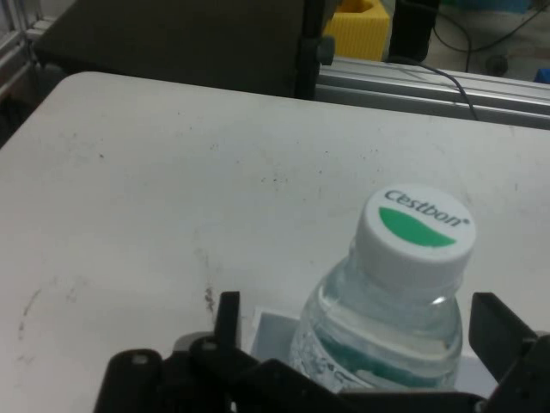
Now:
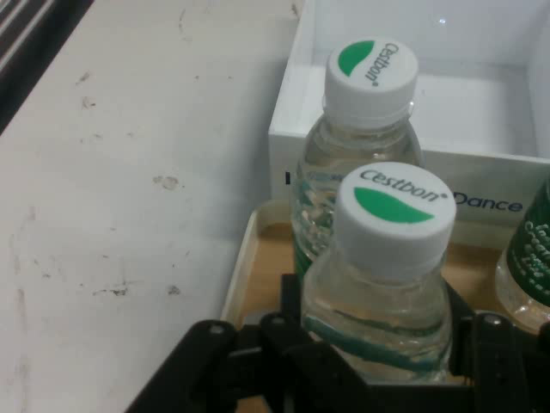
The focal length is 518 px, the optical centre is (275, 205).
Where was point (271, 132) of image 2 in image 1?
out of view
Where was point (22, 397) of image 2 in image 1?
out of view
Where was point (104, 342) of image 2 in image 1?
out of view
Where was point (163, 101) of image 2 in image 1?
out of view
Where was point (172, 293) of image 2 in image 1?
out of view
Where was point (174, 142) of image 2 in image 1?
out of view
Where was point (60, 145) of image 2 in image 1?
out of view
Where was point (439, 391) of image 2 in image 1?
on the gripper
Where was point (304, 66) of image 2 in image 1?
out of view
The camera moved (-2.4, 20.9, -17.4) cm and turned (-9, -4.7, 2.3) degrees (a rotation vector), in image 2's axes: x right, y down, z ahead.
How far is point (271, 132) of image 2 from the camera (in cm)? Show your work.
Same point in image 1: out of view, so can't triangulate
Estimated depth ≈ 31.5 cm
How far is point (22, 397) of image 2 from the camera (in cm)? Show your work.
Same point in image 1: out of view, so can't triangulate
Estimated depth ≈ 29.8 cm
